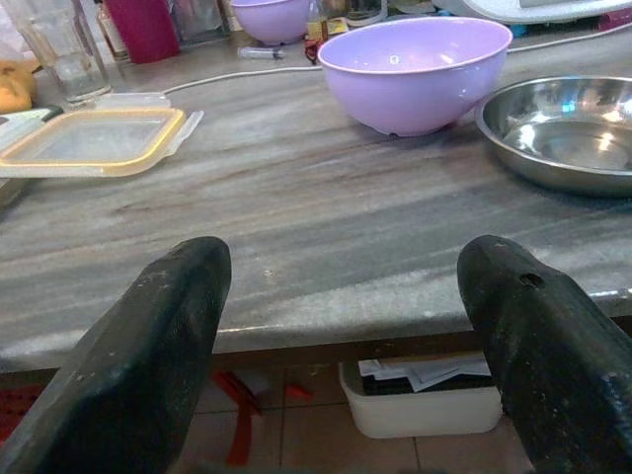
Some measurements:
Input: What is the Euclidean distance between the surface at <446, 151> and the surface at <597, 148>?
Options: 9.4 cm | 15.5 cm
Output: 9.4 cm
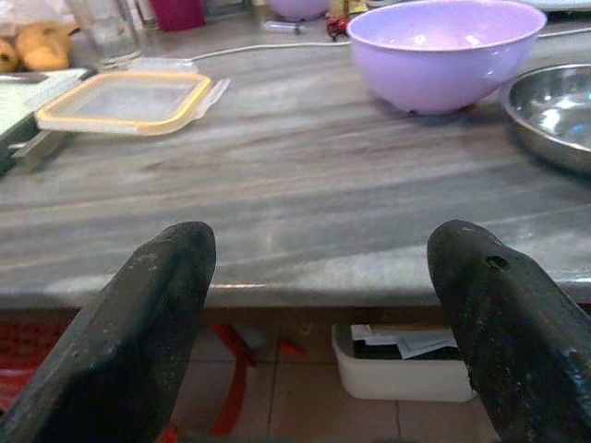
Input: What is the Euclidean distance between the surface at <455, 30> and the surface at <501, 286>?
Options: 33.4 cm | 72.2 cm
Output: 33.4 cm
